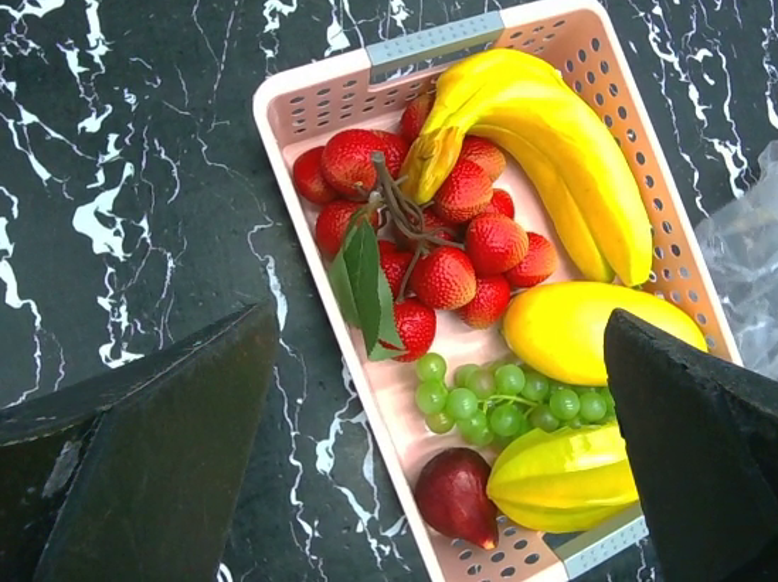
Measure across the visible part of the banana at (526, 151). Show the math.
Physical size ≈ 13.7 cm
Opposite edges: (431, 109), (643, 203)
Size in the image = √((643 − 431)² + (203 − 109)²) = 232 px
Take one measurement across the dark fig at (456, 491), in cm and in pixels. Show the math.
Physical size ≈ 4.9 cm
Opposite edges: (456, 448), (456, 538)
Size in the image = 538 − 448 = 90 px
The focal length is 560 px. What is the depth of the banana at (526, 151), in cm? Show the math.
Distance = focal length × physical size / size in the image = 560 × 13.7 / 232 = 33.1 cm
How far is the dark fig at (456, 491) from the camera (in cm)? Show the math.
Distance = focal length × physical size / size in the image = 560 × 4.9 / 90 = 30.5 cm
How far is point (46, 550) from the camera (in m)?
0.066
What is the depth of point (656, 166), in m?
0.323
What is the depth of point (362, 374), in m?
0.271
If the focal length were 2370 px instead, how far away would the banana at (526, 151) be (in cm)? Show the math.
Distance = focal length × physical size / size in the image = 2370 × 13.7 / 232 = 140.0 cm
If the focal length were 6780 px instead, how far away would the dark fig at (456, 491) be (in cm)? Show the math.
Distance = focal length × physical size / size in the image = 6780 × 4.9 / 90 = 369.1 cm
